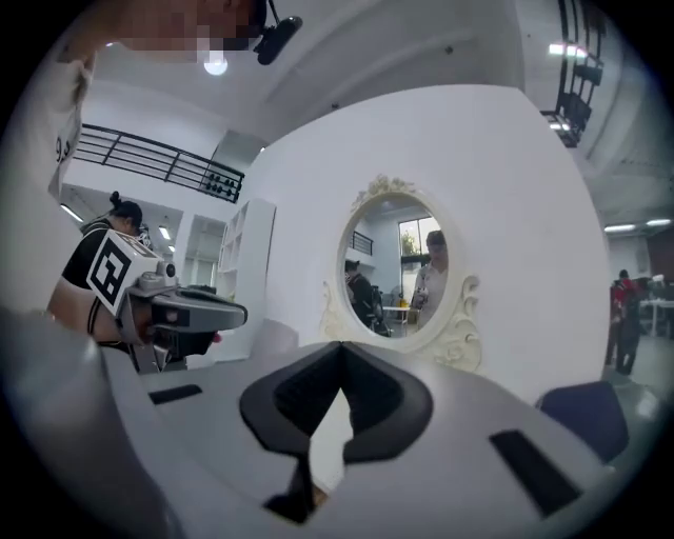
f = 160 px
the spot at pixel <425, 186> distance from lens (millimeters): 510
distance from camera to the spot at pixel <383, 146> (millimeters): 659
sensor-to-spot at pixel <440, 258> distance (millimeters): 470
